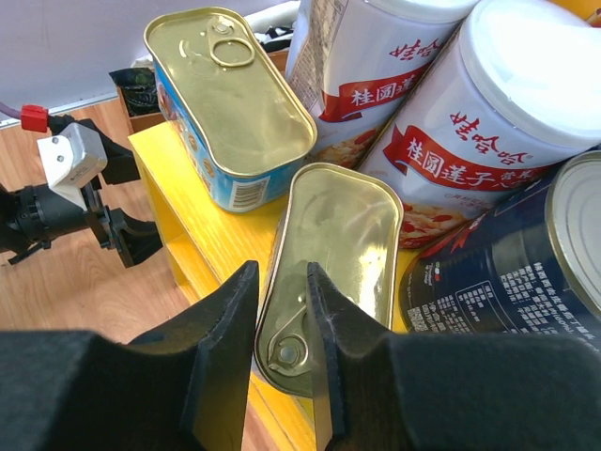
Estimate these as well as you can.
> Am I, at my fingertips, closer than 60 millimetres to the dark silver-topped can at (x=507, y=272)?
No
